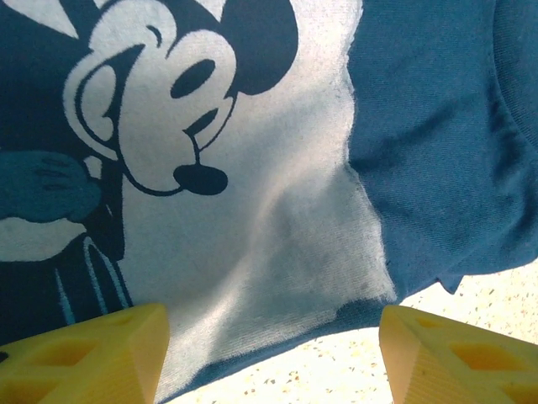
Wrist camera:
Along the gripper's pointing direction, would the t-shirt at pixel 271,168 lie beyond a 0.75 inches advance?
[A] Yes [B] No
A
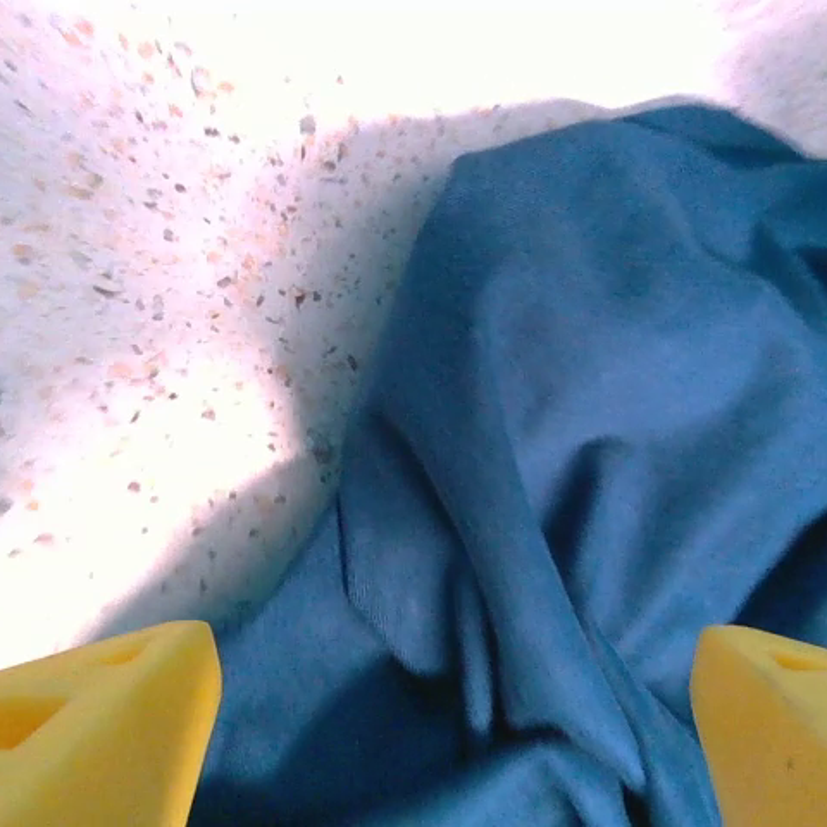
Along the gripper's pointing direction, would the navy cloth at pixel 679,397 lie beyond a 2 inches advance?
[A] Yes [B] No
A
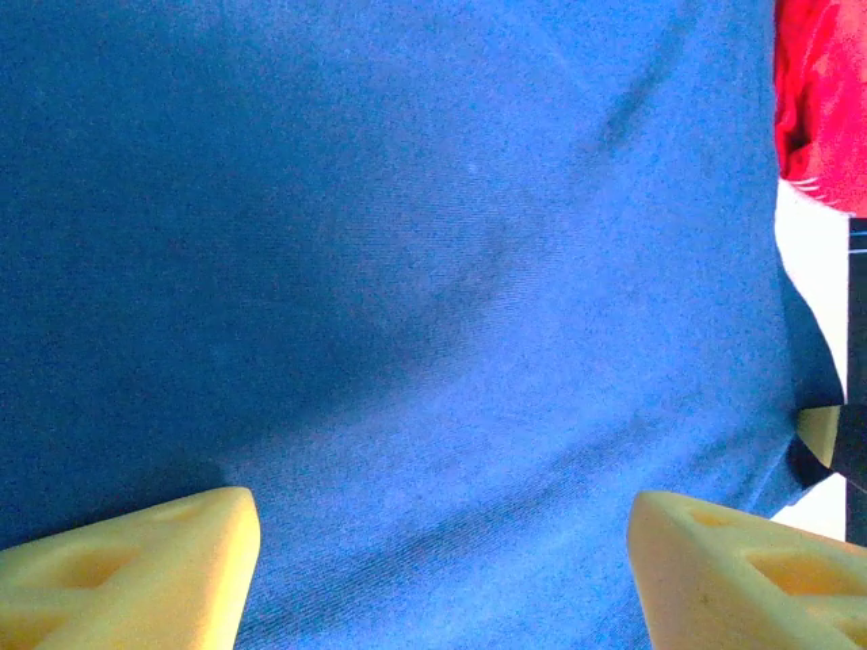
Along the gripper's pointing direction, would the navy cloth at pixel 420,271 lie beyond a 3 inches advance?
[A] Yes [B] No
B
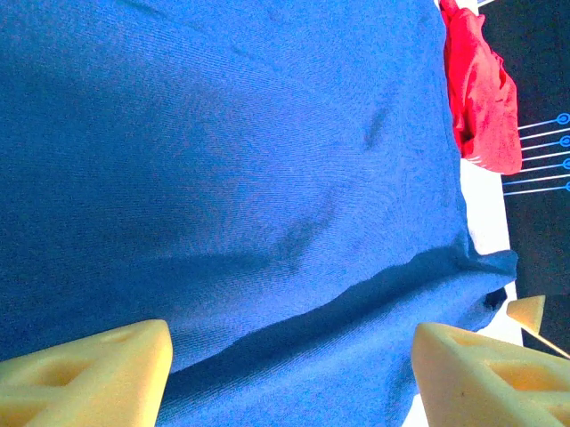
Along the gripper's pointing direction, would the blue cloth at pixel 232,171 lie beyond a 1.3 inches advance?
[A] Yes [B] No
A
